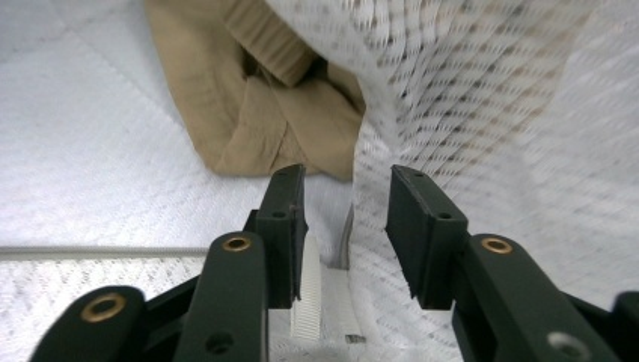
The Euclidean distance from point (326,245) to the tan cloth at (249,97) measures 8.0cm.
The image puts the tan cloth at (249,97) at a depth of 16.1cm.
Out of point (35,24) and point (284,257), closest to the camera is point (284,257).
Point (219,187) sits 14.8cm from the camera.
